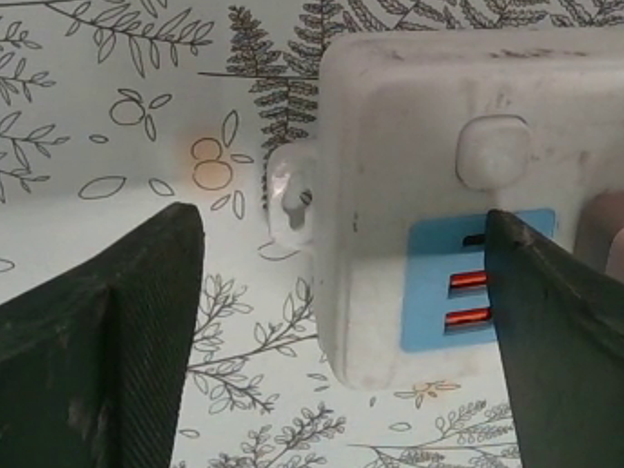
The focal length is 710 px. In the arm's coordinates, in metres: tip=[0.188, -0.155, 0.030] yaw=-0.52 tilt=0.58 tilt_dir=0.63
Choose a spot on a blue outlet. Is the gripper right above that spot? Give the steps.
Blue outlet: at (441, 283)
Spot straight below the gripper: (340, 221)
Offset right in the picture: about 0.021 m
Offset up in the picture: about -0.014 m
Picture right, in the arm's axes = (cos(yaw), sin(yaw)) = (cos(-0.52), sin(-0.52)) = (0.868, -0.497)
Picture up, in the arm's axes = (-sin(yaw), cos(yaw)) = (0.497, 0.868)
Move = offset right * picture right + offset up * picture up = 0.021 * (0.868, -0.497) + (-0.014) * (0.497, 0.868) = (0.011, -0.023) m
Target = tip + move = (0.188, -0.155) + (0.011, -0.023) = (0.199, -0.178) m
Distance to move = sqrt(0.011^2 + (-0.023)^2) = 0.025 m
Lined up (within 0.02 m)? 0.025 >= 0.02, so no
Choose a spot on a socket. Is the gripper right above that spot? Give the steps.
Socket: at (559, 104)
Spot straight below the gripper: (340, 221)
Offset right in the picture: about 0.043 m
Offset up in the picture: about 0.025 m
Picture right, in the arm's axes = (cos(yaw), sin(yaw)) = (cos(-0.52), sin(-0.52)) = (0.868, -0.497)
Picture up, in the arm's axes = (-sin(yaw), cos(yaw)) = (0.497, 0.868)
Move = offset right * picture right + offset up * picture up = 0.043 * (0.868, -0.497) + 0.025 * (0.497, 0.868) = (0.050, 0.000) m
Target = tip + move = (0.188, -0.155) + (0.050, 0.000) = (0.238, -0.155) m
Distance to move = sqrt(0.050^2 + 0.000^2) = 0.050 m
Lined up (within 0.02 m)? 0.050 >= 0.02, so no
